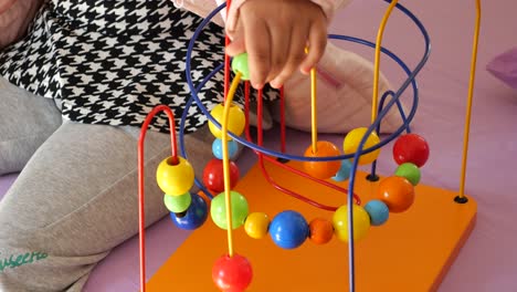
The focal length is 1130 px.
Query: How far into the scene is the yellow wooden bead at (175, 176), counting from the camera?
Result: The camera is 0.620 m from the yellow wooden bead at (175, 176).
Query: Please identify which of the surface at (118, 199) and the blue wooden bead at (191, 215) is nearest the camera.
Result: The blue wooden bead at (191, 215).
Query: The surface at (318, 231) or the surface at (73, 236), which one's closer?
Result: The surface at (318, 231) is nearer the lens.
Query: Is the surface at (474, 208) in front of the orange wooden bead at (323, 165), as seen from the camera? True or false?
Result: false
